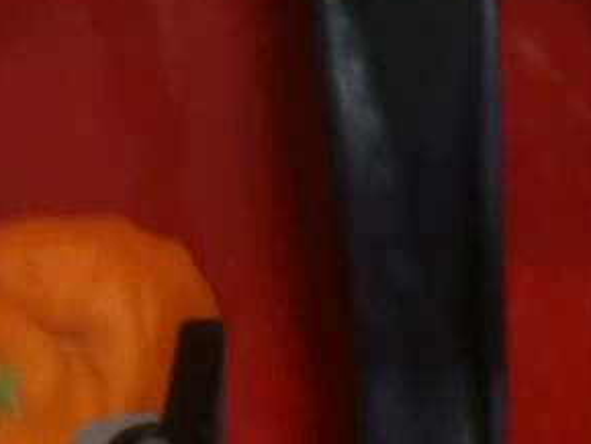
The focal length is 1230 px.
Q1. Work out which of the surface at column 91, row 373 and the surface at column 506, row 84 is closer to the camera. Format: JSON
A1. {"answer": "surface at column 91, row 373"}

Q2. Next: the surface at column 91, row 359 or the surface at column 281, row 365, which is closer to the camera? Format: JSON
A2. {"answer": "surface at column 91, row 359"}

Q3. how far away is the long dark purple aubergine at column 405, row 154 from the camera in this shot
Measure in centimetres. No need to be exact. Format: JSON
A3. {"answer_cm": 25}

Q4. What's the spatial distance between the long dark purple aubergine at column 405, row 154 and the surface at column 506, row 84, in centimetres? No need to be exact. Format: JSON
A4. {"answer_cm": 4}

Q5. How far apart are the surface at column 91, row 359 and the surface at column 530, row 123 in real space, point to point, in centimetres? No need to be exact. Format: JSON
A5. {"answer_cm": 11}

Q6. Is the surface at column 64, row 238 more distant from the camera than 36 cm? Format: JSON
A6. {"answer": false}

